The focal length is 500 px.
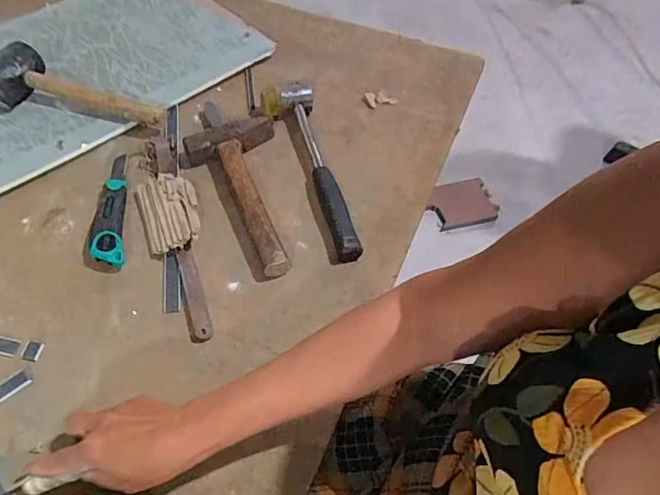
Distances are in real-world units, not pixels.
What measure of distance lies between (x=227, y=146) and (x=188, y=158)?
0.195ft

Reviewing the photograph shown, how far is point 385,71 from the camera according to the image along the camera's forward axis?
0.826m

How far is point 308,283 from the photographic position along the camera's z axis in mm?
570

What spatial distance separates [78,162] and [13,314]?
22.8 cm

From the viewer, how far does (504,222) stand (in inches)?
53.18

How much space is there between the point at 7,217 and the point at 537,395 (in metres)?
0.607

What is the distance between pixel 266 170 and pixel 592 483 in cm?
52.4

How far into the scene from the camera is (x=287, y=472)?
44.6 centimetres

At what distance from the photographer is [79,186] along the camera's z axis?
2.051ft

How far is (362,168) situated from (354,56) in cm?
25.7

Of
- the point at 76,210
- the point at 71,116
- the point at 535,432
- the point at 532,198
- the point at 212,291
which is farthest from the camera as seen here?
the point at 532,198

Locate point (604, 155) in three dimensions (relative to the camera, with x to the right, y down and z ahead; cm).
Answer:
(76.7, -25.1, 149.5)

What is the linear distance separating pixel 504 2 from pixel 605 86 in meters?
0.498

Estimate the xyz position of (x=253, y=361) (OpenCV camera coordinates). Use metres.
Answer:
(-0.083, 0.122, 0.512)

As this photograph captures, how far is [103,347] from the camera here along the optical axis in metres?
0.507

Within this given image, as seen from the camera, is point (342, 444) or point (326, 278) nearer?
point (342, 444)

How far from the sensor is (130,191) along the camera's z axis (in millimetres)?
628

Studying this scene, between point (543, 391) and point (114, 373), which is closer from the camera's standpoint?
point (543, 391)

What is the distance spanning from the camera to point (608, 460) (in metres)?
0.237

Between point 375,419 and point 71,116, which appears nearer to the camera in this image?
point 375,419

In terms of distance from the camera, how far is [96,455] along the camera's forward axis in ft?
1.222

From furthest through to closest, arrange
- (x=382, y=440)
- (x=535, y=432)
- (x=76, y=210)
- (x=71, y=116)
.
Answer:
1. (x=71, y=116)
2. (x=76, y=210)
3. (x=382, y=440)
4. (x=535, y=432)

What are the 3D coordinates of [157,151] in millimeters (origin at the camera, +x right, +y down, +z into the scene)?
(-234, -126, 662)
